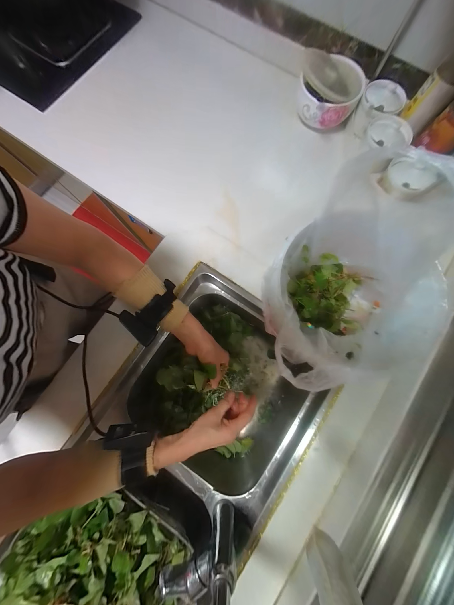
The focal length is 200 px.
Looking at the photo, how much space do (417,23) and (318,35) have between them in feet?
0.70

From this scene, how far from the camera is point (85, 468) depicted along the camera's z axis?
28.2cm

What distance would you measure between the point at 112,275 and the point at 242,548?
0.53 m

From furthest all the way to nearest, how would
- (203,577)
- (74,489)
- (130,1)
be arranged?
(130,1) → (203,577) → (74,489)

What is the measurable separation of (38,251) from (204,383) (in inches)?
12.61

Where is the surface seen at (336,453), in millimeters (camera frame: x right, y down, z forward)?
(225, 311, 407)

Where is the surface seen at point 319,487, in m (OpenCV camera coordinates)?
(0.184, 0.366, 0.391)

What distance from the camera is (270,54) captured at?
22.77 inches

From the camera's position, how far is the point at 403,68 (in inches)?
17.47

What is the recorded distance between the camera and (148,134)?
1.00m

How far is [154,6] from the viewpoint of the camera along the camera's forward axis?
618 millimetres

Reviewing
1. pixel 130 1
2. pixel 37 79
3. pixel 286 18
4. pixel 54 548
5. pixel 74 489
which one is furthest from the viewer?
pixel 37 79

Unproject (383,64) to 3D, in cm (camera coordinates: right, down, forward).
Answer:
(36.1, -55.2, 45.8)

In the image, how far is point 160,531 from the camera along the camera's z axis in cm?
39.6

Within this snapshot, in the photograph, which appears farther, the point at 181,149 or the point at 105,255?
the point at 181,149

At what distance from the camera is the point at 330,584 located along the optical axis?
0.466 feet

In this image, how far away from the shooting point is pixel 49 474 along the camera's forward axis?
264 millimetres

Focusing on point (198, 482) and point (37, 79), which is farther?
point (37, 79)

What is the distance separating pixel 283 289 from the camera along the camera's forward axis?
0.900ft

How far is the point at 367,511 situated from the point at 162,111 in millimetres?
1472

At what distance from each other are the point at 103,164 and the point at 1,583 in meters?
1.64

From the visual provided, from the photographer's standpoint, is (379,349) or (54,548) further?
(54,548)

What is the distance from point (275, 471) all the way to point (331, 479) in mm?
109
